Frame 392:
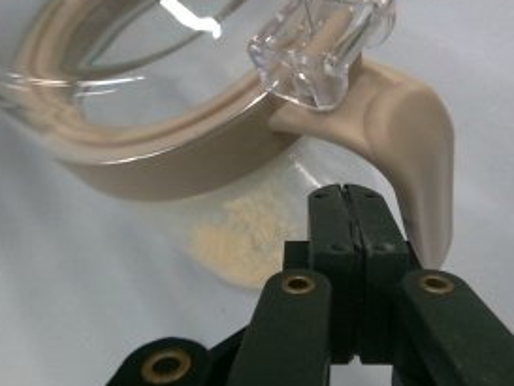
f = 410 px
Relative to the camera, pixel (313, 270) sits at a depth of 7.8 cm.
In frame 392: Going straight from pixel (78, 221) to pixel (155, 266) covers 5.5 cm.
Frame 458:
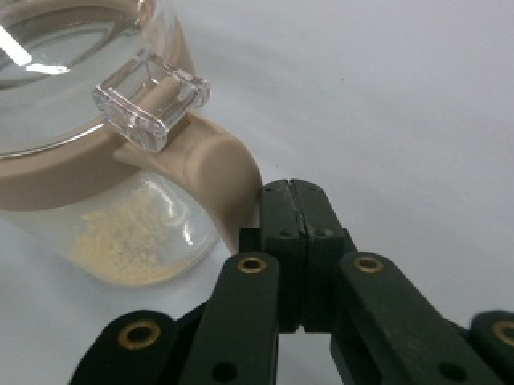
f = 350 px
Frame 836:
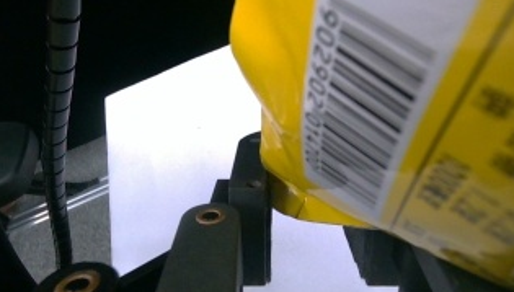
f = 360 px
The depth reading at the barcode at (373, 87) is 4.9 cm.
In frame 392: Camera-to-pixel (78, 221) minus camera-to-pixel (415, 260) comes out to 12.6 cm.
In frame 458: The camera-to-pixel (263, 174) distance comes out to 17.3 cm.
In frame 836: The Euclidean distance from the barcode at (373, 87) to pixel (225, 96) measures 29.9 cm.
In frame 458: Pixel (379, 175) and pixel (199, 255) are 8.9 cm apart.
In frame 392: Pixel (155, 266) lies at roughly 17.6 cm from the camera.
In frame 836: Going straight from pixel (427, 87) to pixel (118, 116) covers 36.0 cm.
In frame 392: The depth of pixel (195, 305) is 15.9 cm.
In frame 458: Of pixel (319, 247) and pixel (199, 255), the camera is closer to pixel (319, 247).
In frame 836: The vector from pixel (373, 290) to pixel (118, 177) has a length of 22.6 cm.
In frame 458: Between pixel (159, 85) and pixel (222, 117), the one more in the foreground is pixel (159, 85).
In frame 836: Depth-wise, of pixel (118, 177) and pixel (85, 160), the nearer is pixel (118, 177).
